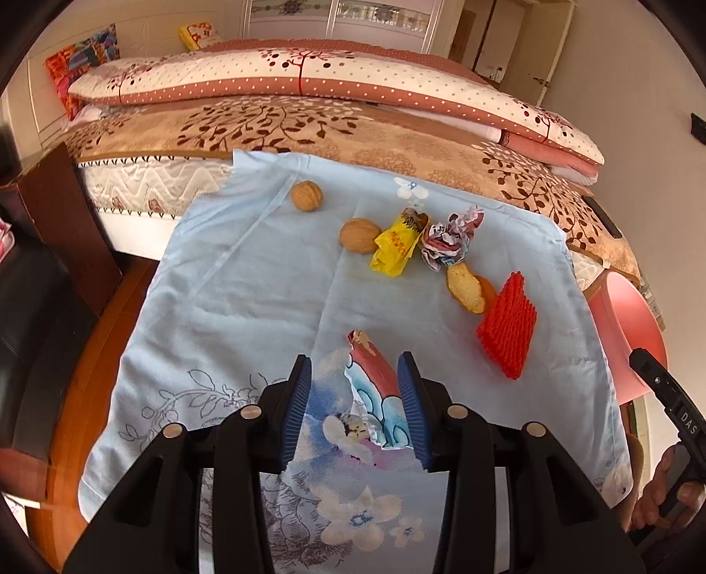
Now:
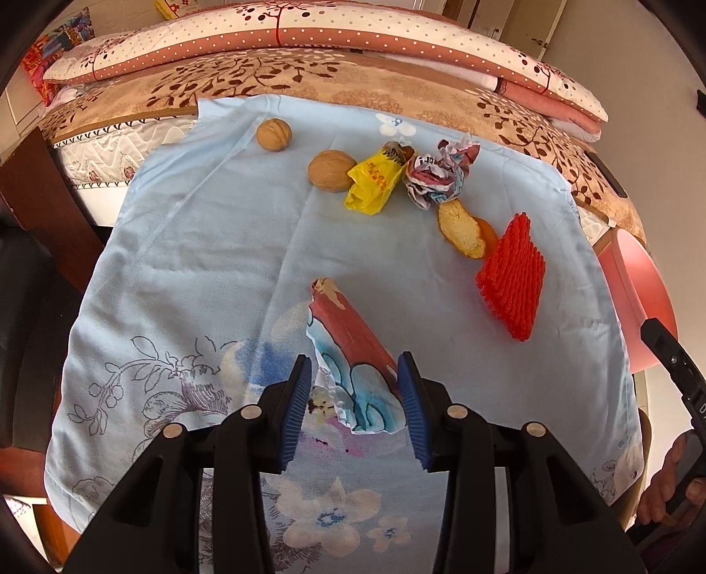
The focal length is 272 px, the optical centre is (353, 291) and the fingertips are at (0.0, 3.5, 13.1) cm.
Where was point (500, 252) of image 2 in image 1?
[497, 308]
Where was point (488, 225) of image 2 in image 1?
[488, 283]
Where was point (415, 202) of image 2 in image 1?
[428, 265]
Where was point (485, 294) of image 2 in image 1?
[484, 343]
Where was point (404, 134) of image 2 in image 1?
[418, 197]
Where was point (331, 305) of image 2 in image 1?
[366, 352]
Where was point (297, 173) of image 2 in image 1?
[328, 234]
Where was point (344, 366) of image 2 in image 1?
[376, 399]
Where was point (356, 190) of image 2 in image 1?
[381, 256]
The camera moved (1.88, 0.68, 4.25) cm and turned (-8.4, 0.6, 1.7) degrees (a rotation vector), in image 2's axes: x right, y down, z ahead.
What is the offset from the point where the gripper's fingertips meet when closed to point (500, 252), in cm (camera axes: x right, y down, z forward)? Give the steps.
Same point in image 1: (497, 308)
Lens distortion: too large to triangulate
Depth ≈ 16.3 cm
Right of the camera ≈ 9.9 cm
Down from the camera ≈ -2.6 cm
From the fingertips = (right, down, depth) − fingertips = (9.9, -2.6, 16.3) − (0.0, 3.5, 13.1) = (9.9, -6.1, 3.2) cm
Would the fingertips close on that exact spot? no
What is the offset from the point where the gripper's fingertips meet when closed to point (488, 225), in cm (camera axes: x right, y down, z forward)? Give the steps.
Same point in image 1: (488, 283)
Lens distortion: too large to triangulate
Depth ≈ 20.2 cm
Right of the camera ≈ 11.2 cm
Down from the camera ≈ -5.5 cm
From the fingertips = (right, down, depth) − fingertips = (11.2, -5.5, 20.2) − (0.0, 3.5, 13.1) = (11.2, -9.0, 7.1) cm
Would the fingertips close on that exact spot? no
